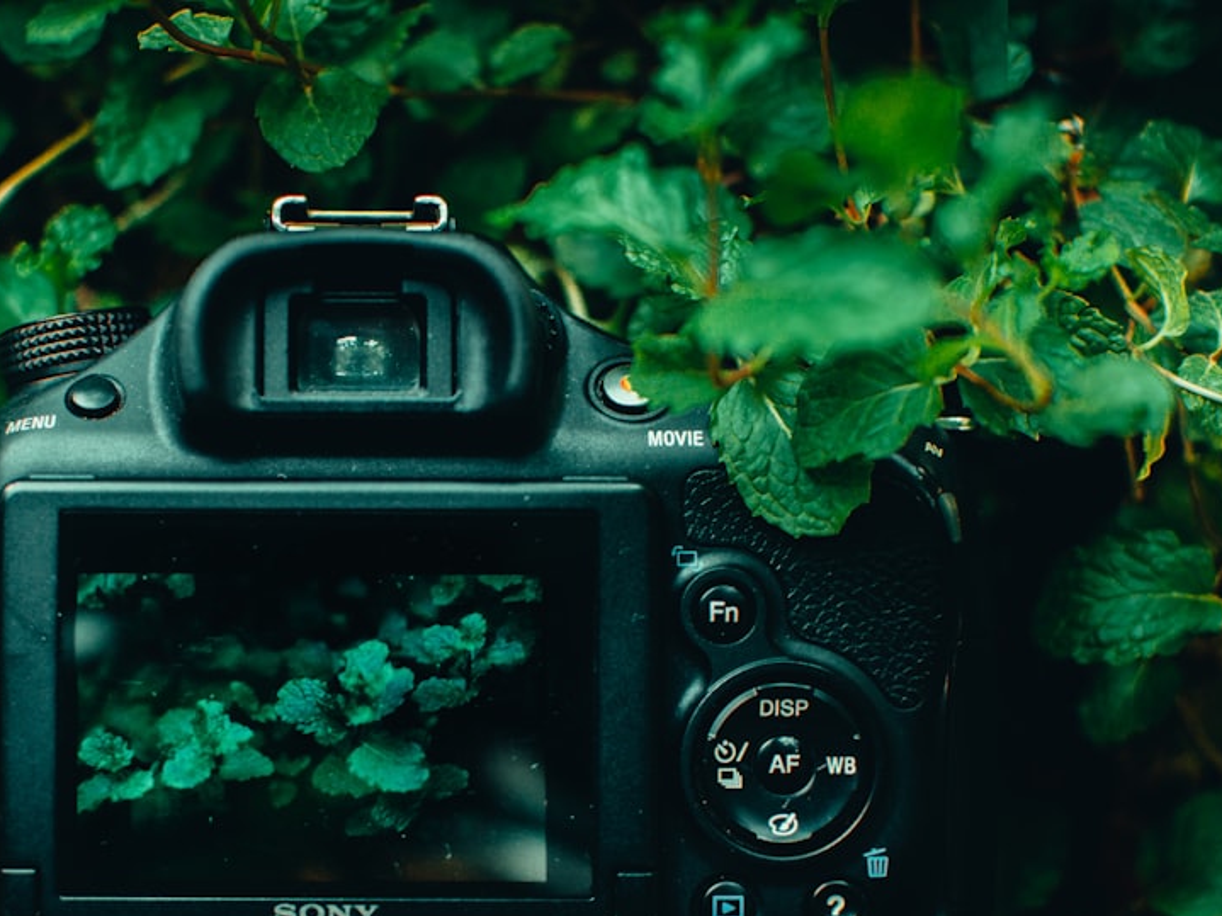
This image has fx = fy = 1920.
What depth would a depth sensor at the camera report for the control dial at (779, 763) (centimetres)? about 25.3 cm
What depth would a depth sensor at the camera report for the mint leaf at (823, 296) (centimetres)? about 20.0 cm
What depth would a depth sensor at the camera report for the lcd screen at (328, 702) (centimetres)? about 25.1 cm
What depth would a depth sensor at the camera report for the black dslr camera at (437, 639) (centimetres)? about 25.1 cm
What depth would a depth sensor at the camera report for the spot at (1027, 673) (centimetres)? about 30.5 cm
